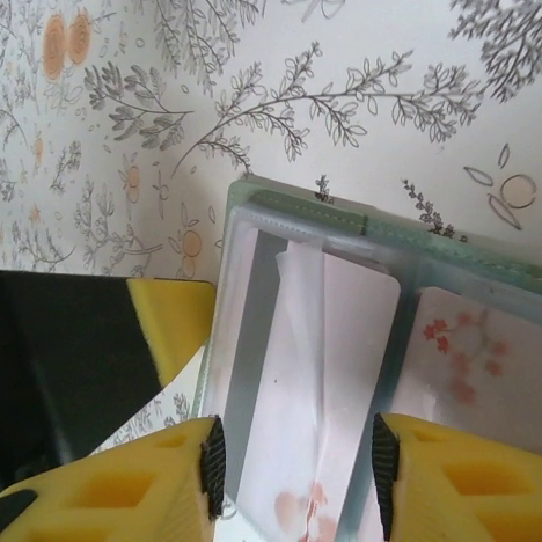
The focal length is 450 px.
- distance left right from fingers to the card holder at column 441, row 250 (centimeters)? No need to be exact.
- Around 4 cm right.
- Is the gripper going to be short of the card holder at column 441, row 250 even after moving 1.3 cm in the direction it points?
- yes
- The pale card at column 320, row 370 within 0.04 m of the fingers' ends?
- yes
